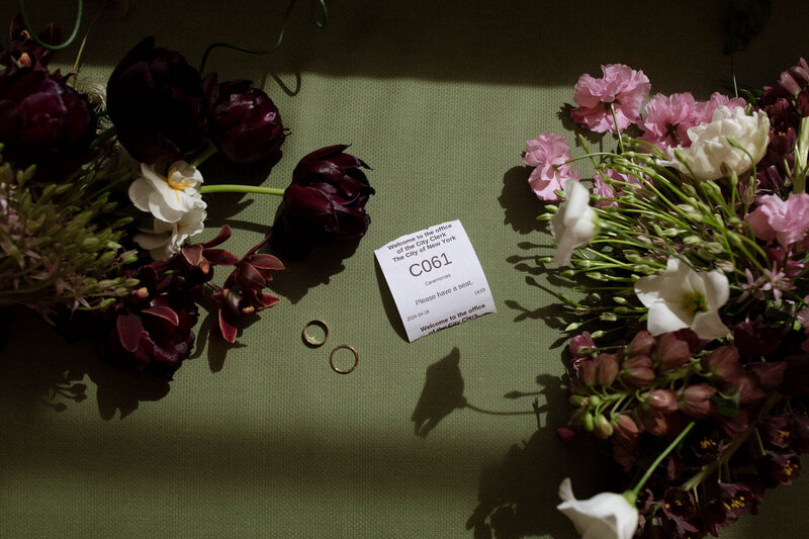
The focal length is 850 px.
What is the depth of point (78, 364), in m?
0.569
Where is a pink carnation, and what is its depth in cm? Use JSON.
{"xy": [607, 94], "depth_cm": 59.6}
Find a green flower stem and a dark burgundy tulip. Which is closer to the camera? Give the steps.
Green flower stem: pixel (240, 189), depth ≈ 56.4 cm
Dark burgundy tulip: pixel (157, 104), depth ≈ 49.2 cm
Comparison: 49.2 < 56.4
Closer to the camera: dark burgundy tulip
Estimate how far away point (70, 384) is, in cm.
56.8
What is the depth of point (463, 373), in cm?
58.3
